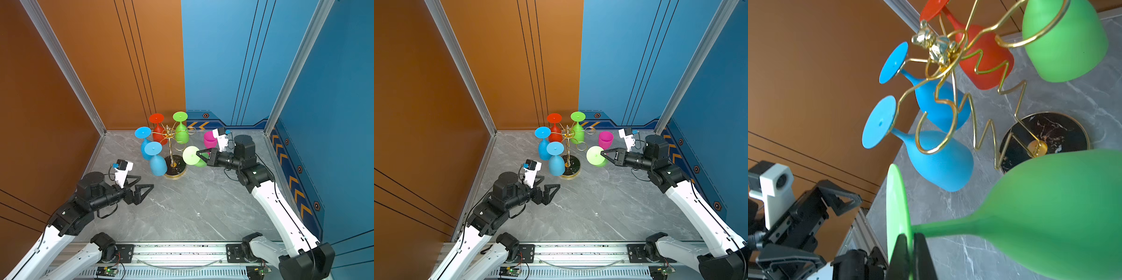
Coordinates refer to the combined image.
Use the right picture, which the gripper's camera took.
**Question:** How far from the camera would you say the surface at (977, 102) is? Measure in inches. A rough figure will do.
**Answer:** around 24 in

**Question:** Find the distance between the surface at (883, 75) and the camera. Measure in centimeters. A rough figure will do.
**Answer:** around 33 cm

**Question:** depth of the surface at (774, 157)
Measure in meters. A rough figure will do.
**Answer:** around 0.60 m

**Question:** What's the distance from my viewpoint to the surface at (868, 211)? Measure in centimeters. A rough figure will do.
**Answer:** around 81 cm

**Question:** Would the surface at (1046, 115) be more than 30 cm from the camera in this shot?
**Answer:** yes

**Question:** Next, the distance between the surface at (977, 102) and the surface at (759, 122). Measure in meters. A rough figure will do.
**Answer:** around 0.67 m

